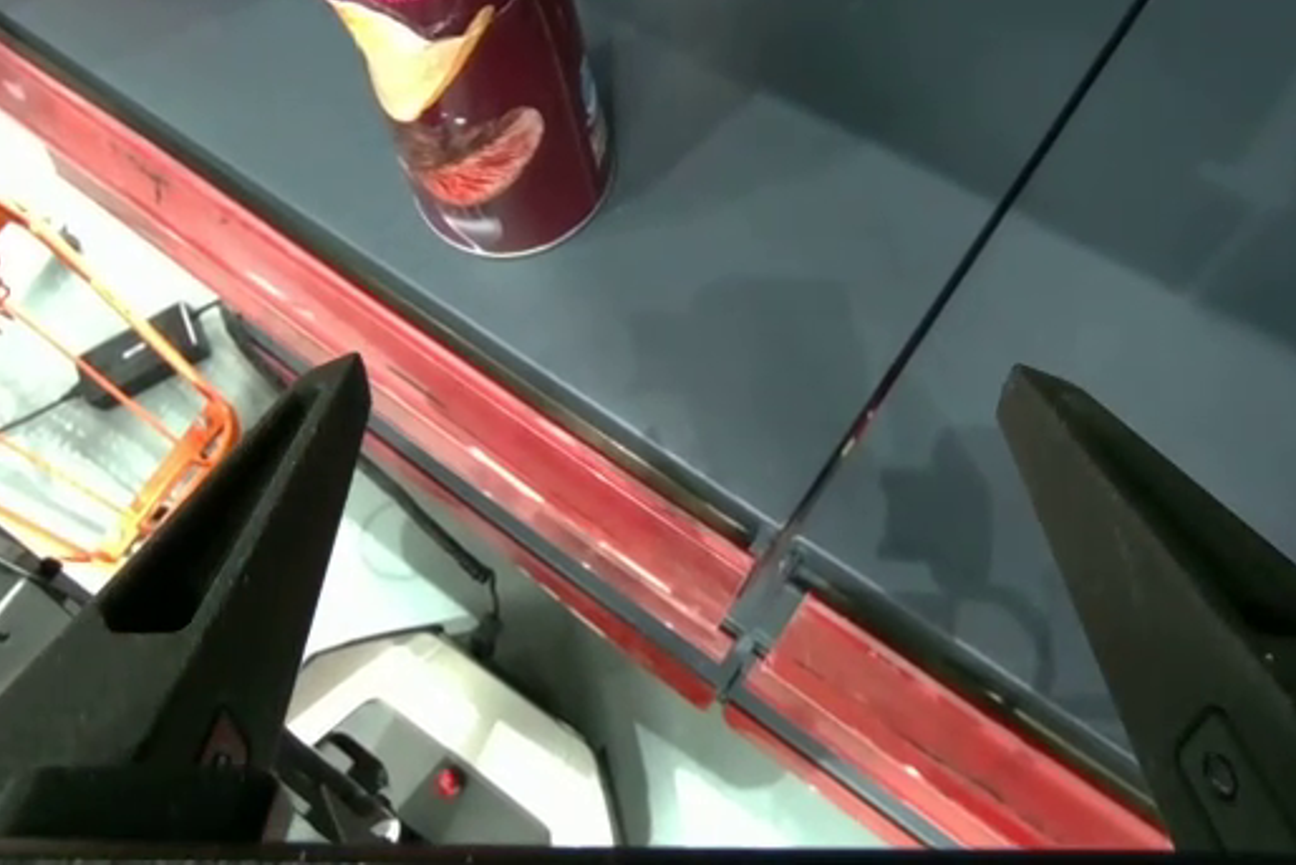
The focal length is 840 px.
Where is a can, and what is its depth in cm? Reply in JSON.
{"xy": [460, 21], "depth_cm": 17.9}
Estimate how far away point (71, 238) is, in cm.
154.4
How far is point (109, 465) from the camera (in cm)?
142.2
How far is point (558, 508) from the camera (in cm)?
28.0
